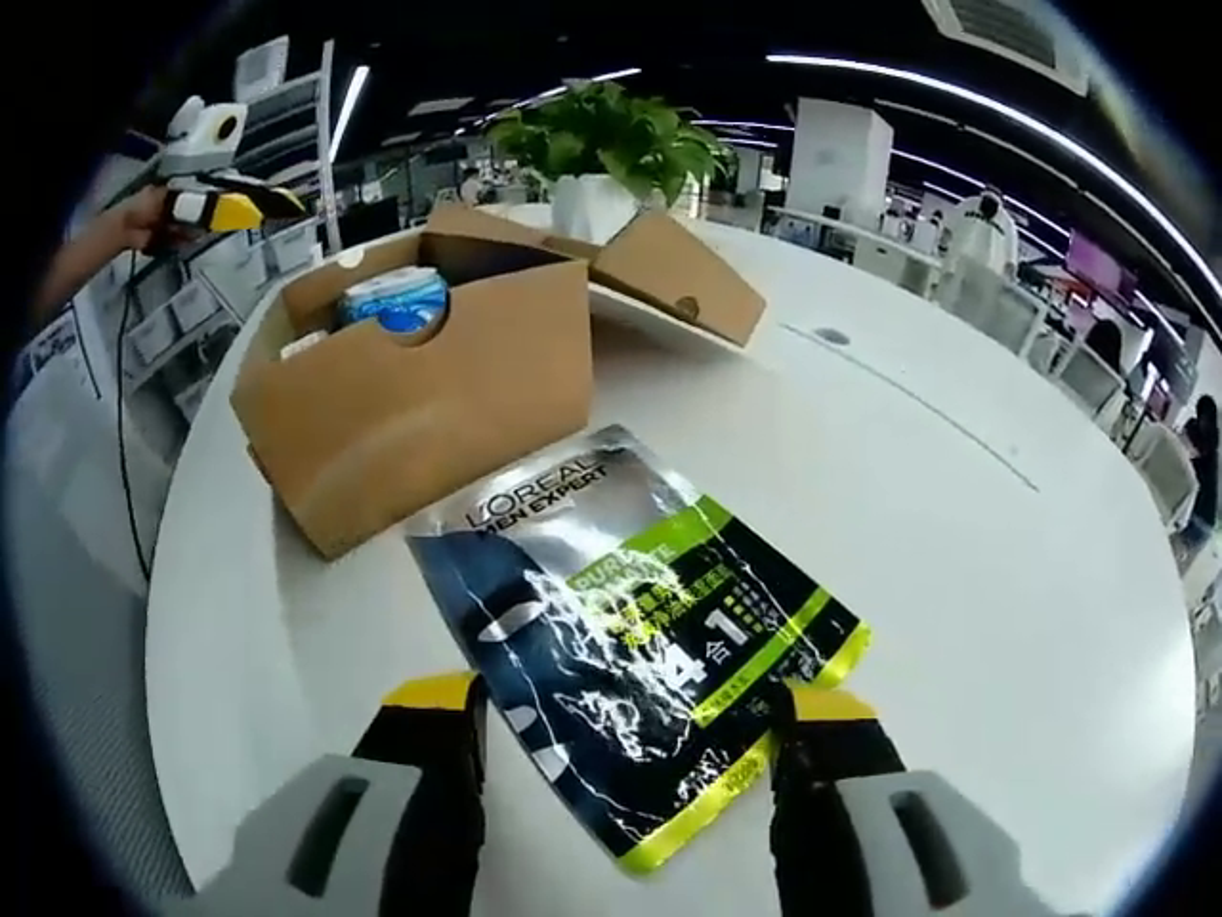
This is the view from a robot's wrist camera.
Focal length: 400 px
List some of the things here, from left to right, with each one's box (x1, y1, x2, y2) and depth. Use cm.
1. brown cardboard box: [231, 212, 592, 558]; 12.6 cm
2. blue plastic package: [340, 266, 449, 334]; 22.4 cm
3. face mask packet: [407, 426, 869, 873]; 12.8 cm
4. brown cardboard box: [435, 206, 766, 346]; 16.5 cm

